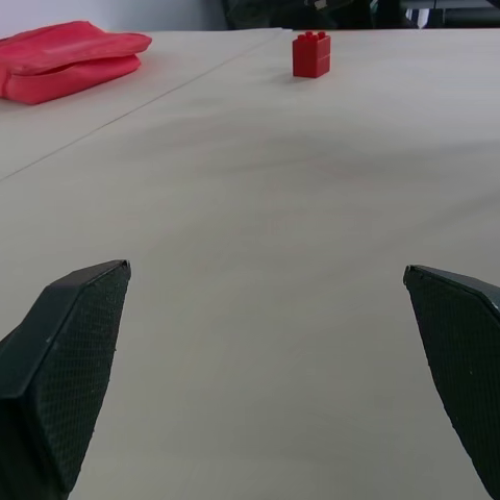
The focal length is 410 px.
How wide should I open the fingers to get around the red cube? 0.048 meters.
What's the distance to the red cube from the camera position? 0.487 meters.
